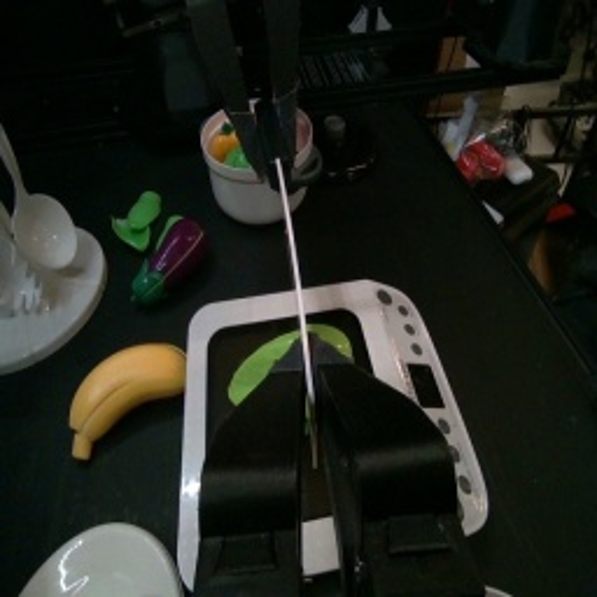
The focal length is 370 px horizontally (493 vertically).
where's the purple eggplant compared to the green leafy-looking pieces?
it's right next to a couple of them, on the table.

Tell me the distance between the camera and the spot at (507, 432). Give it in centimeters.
roughly 29.1 cm

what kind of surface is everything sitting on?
it's all on a dark, black tabletop.

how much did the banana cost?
can't tell from the photo

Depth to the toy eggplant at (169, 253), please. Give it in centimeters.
roughly 35.5 cm

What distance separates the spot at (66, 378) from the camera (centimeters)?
roughly 31.7 cm

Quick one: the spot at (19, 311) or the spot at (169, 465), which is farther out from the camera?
the spot at (19, 311)

